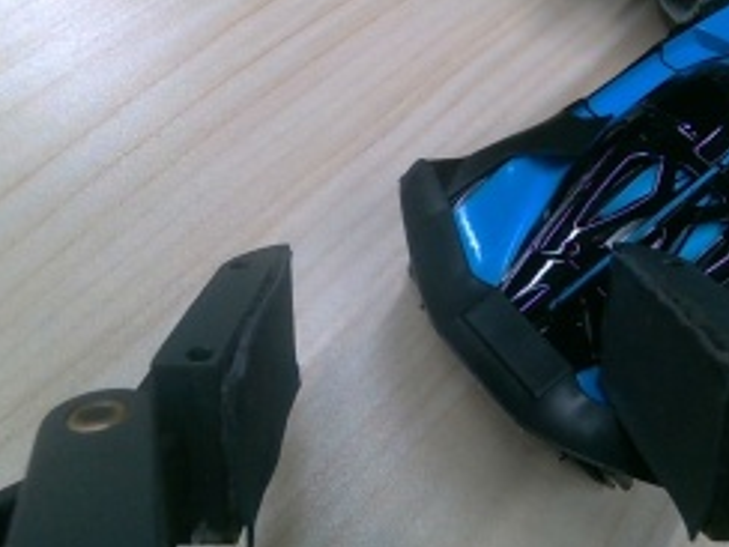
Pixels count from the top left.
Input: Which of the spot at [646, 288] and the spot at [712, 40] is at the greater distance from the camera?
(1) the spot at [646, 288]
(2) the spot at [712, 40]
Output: 2
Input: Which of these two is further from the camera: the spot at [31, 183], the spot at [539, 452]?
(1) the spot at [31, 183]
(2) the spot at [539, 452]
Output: 1
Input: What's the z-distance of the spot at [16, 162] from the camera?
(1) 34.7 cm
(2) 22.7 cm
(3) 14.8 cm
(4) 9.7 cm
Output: 3
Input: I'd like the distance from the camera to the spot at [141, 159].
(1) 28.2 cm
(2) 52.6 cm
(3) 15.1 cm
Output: 3
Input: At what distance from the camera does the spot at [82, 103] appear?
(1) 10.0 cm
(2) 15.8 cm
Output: 2
